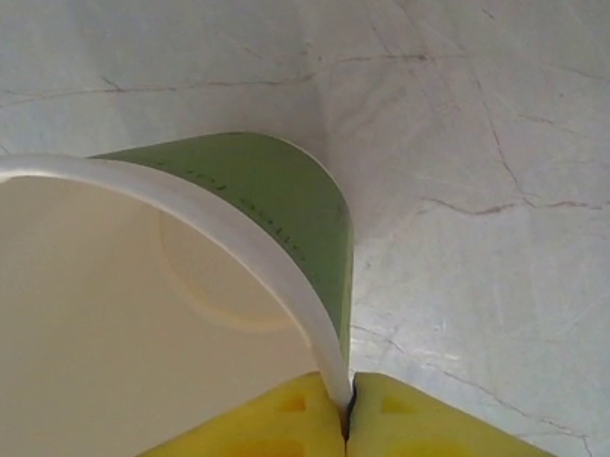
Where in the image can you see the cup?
(267, 198)

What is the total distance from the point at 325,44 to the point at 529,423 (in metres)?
0.147

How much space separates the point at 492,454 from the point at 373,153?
128mm

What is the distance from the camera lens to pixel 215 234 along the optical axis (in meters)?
0.076

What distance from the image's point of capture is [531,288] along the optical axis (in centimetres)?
19.3

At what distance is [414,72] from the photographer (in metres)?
0.177

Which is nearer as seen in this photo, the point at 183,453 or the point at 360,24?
the point at 183,453

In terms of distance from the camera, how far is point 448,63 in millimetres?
176

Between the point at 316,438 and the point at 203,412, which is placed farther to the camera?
the point at 203,412

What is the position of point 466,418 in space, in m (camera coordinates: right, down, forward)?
(0.021, 0.025, 0.077)

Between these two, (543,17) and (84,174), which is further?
(543,17)

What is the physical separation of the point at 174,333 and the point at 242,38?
9.0cm

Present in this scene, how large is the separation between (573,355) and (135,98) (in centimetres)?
16.9

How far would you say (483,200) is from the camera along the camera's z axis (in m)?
0.187

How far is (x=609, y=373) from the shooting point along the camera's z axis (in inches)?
7.84

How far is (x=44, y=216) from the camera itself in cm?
12.5

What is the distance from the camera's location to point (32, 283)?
0.426 ft

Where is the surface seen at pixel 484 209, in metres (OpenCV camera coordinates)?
(0.058, -0.006, 0.187)
